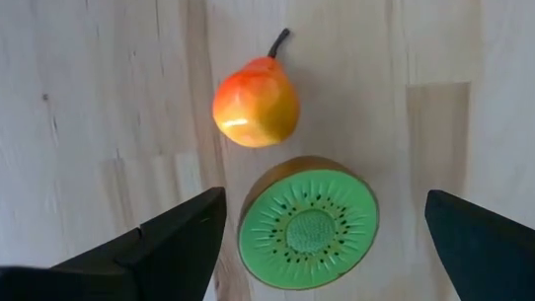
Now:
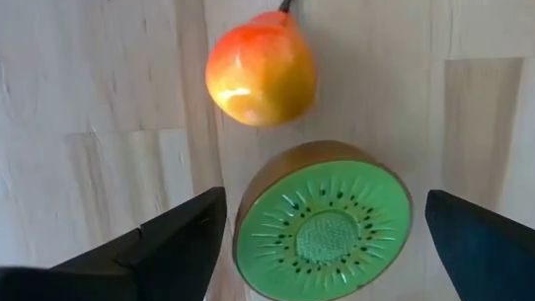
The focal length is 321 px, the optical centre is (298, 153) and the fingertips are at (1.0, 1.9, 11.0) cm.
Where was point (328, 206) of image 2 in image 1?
[310, 206]
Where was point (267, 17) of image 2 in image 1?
[258, 62]
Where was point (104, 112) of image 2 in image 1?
[130, 141]
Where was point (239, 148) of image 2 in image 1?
[239, 165]
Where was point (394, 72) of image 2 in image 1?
[364, 98]
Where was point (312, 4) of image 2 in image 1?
[294, 49]
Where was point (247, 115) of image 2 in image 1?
[245, 140]
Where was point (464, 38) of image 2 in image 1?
[419, 68]
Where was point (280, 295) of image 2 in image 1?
[275, 281]
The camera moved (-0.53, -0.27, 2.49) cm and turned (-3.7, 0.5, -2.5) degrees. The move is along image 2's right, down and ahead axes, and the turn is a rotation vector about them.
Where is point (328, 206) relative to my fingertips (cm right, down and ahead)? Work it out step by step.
Same point in image 1: (310, 206)
Lens distortion: small
With the camera's turn undone = (310, 206) rotated by (3.7, -0.5, 2.5) degrees = (305, 185)
Disparity in x = 305 - 328 = -23 px
Pixels from centre = 305 - 298 = 7 px
Depth = (focal length × move right - pixels from centre × move ahead) / disparity = (321 × (-0.53) - 7 × 2.49) / (-23) = (-170.13 - 17.43) / (-23) = -187.56 / (-23) = 8.2 cm
Right of the camera = (x - centre x) × depth / focal length = (328 - 298) × 8.2 / 321 = 0.8 cm
Down from the camera = (y - centre y) × depth / focal length = (206 - 153) × 8.2 / 321 = 1.4 cm
Offset = (right, down, depth) - fingertips = (0.8, 1.4, 8.2) - (1.0, 1.9, 11.0) = (-0.2, -0.5, -2.8) cm
If I closed now, would that point be between the fingertips? maybe
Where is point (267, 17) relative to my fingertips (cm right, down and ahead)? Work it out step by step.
Same point in image 1: (258, 62)
Lens distortion: small
With the camera's turn undone = (258, 62) rotated by (3.7, -0.5, 2.5) degrees = (259, 37)
Disparity in y = 37 - 17 = 20 px
Pixels from centre = 37 - 153 = -116 px
Depth = (focal length × move down - pixels from centre × move ahead) / disparity = (321 × (-0.27) - (-116) × 2.49) / 20 = (-86.67 - (-288.84)) / 20 = 202.17 / 20 = 10.1 cm
Right of the camera = (x - centre x) × depth / focal length = (267 - 298) × 10.1 / 321 = -1.0 cm
Down from the camera = (y - centre y) × depth / focal length = (17 - 153) × 10.1 / 321 = -4.3 cm
Offset = (right, down, depth) - fingertips = (-1.0, -4.3, 10.1) - (1.0, 1.9, 11.0) = (-2.0, -6.2, -0.9) cm
If I closed now, would that point be between the fingertips? no
